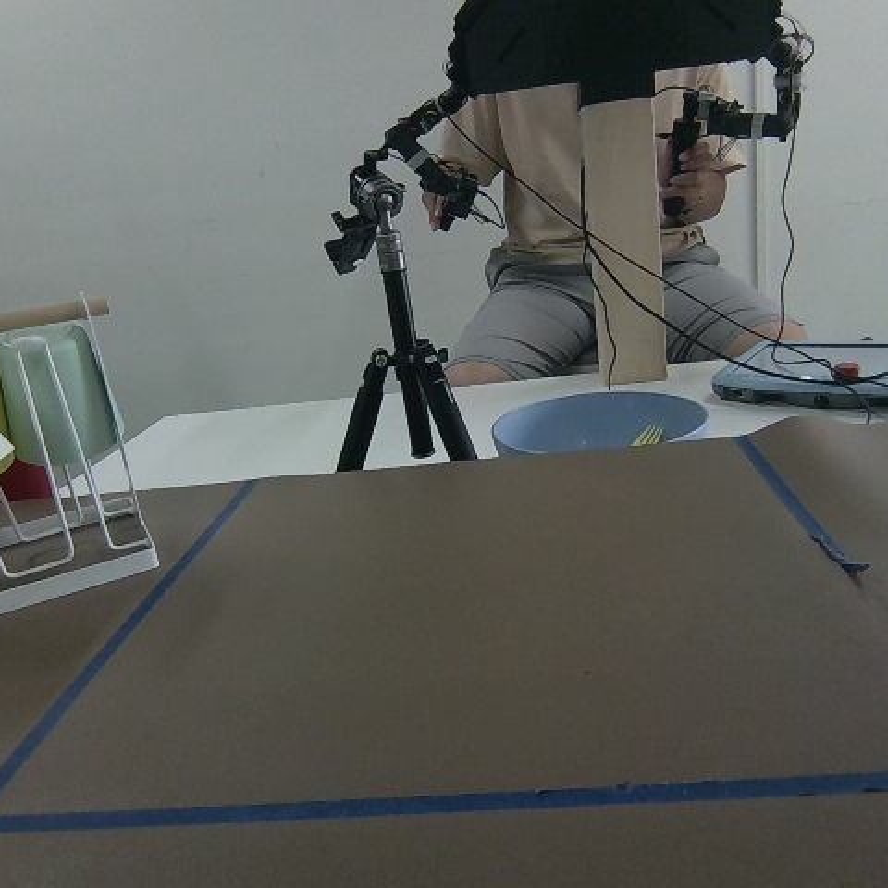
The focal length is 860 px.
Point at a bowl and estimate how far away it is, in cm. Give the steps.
Position in the image: (596, 420)
Edge pixels: (492, 430), (706, 411)
Span in the image = sqrt((706 - 492)^2 + (430 - 411)^2) = 215 px
Physical span ≈ 19.7 cm
Depth = focal length * physical span / span in the image = 860 * 19.7 / 215 = 78.8 cm
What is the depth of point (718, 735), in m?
0.345
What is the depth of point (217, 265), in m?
2.547
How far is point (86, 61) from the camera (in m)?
2.377
